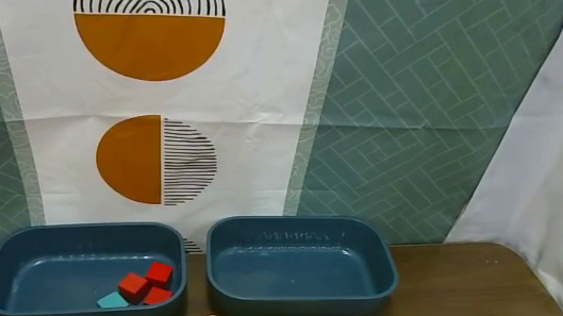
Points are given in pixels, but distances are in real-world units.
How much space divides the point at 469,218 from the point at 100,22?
58.8 cm

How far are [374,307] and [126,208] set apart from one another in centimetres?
36.1

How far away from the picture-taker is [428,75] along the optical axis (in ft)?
2.049

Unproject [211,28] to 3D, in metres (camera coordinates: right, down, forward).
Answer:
(-0.076, -0.150, 0.552)

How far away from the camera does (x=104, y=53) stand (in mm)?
539

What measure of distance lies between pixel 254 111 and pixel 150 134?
0.425 feet

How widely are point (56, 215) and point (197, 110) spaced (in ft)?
0.837

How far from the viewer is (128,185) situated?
644mm

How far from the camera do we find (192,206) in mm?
686

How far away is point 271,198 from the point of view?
0.705 metres

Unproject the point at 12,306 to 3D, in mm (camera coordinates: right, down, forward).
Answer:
(-340, 206, 582)

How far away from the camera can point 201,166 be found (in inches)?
25.62

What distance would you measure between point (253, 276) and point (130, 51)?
357mm

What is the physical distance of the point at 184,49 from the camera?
1.825 feet

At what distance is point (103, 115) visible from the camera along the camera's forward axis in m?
0.588

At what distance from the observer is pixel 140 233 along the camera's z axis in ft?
2.292

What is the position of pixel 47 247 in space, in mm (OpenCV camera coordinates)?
(-326, 136, 658)
